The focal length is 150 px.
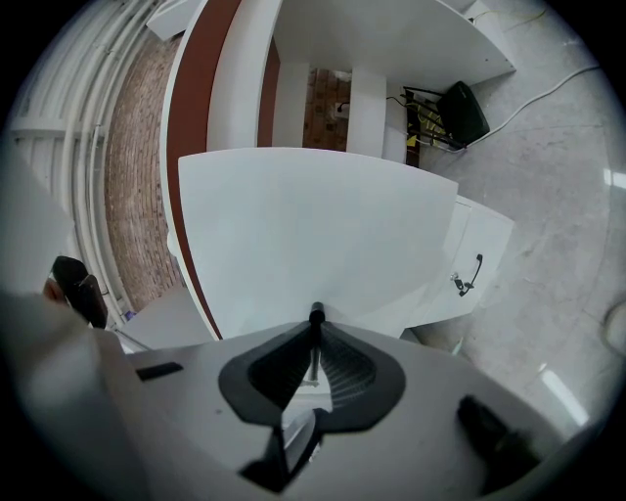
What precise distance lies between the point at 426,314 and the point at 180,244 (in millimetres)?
502

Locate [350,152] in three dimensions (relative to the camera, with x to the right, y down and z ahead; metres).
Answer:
(0.143, -0.388, 0.524)

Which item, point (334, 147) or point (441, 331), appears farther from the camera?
point (334, 147)

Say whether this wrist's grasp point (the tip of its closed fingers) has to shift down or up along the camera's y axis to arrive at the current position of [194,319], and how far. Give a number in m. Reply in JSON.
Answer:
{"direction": "down", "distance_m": 0.300}

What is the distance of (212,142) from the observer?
161 mm

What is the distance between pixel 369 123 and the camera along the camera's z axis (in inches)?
18.59

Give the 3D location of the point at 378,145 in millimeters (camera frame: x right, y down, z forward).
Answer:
(259, -426, 510)

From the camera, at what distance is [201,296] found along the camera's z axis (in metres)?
0.192

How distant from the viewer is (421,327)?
0.569 meters

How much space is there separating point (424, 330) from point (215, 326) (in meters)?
0.795

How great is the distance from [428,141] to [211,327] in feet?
3.453

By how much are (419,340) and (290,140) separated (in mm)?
1057

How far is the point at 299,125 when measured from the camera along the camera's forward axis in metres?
0.496

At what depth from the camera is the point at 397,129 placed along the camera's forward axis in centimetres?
58.5

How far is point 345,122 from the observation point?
2.055 ft

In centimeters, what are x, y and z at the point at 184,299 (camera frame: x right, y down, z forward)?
(-78.8, 30.8, 69.8)

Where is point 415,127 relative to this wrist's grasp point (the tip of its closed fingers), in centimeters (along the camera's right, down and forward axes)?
(54.2, -70.0, 46.0)

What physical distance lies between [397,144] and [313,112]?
0.463m

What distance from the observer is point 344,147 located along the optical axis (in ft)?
2.221

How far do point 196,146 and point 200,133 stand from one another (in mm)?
22

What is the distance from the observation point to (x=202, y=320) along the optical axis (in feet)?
1.931

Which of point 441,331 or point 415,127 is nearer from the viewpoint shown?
point 441,331

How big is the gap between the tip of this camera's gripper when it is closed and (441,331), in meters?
0.687
